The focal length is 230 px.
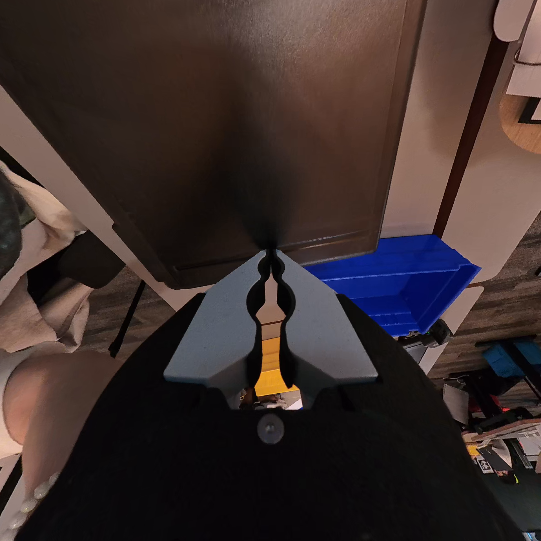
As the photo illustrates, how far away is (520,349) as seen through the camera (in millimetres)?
2375

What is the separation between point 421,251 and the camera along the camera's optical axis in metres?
0.389

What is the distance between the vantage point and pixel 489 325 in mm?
2202

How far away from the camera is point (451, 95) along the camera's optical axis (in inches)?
10.76

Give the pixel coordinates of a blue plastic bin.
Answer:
[395, 290]

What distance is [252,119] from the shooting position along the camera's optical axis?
0.322ft

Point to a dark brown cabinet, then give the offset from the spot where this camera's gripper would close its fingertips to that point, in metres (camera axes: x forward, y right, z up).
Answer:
[219,117], offset (-0.056, -0.022, 0.051)

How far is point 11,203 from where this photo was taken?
36.9cm

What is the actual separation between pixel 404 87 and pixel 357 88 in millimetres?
20

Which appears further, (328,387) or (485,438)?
(485,438)

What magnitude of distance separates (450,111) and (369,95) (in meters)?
0.295

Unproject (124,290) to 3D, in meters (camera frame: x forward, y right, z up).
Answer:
(1.571, -1.008, -0.136)

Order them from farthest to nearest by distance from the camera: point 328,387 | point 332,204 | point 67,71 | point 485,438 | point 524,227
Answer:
point 485,438
point 524,227
point 332,204
point 67,71
point 328,387

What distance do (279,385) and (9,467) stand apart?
71.2 centimetres

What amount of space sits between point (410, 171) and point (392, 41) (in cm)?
31.0

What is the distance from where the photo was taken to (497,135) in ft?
1.012

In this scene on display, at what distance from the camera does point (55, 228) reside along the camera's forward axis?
1.550 feet

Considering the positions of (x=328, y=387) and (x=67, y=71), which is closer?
(x=328, y=387)

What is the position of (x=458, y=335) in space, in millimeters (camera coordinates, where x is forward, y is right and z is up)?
(2321, 1923, -664)
